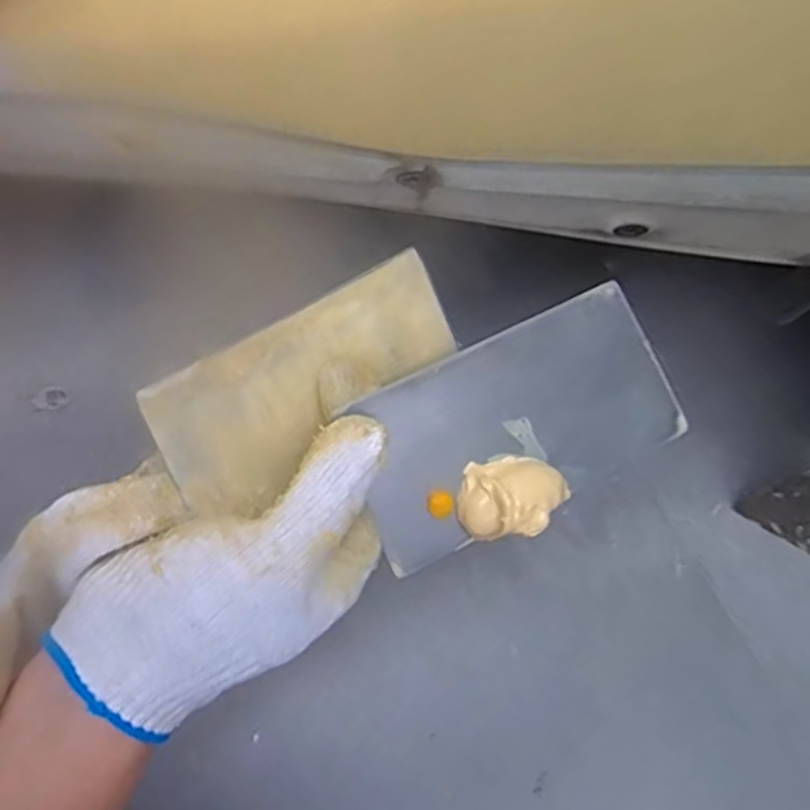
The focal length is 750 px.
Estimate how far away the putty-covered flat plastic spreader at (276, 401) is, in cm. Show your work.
Opposite edges: (165, 470), (448, 321)
True size ~ 12.6 cm
Size in pixels = sqrt((448 - 165)**2 + (470 - 321)**2) = 320 px
Distance from the camera = focal length * true size / size in pixels = 750 * 12.6 / 320 = 29.5 cm
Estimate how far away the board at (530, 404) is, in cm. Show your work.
Opposite edges: (367, 501), (661, 362)
True size ~ 13.0 cm
Size in pixels = sqrt((661 - 367)**2 + (501 - 362)**2) = 325 px
Distance from the camera = focal length * true size / size in pixels = 750 * 13.0 / 325 = 30.0 cm
